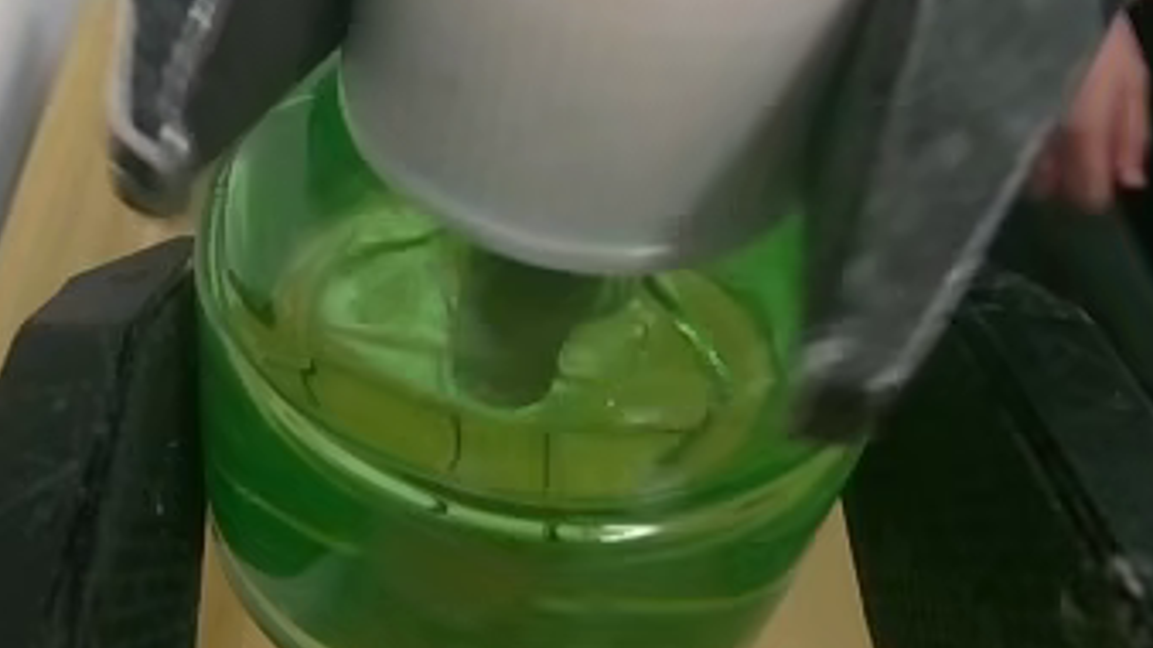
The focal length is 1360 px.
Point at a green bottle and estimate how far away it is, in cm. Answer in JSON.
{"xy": [506, 499], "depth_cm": 7.0}
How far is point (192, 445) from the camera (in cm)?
8.0
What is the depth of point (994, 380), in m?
0.068
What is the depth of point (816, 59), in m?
0.060
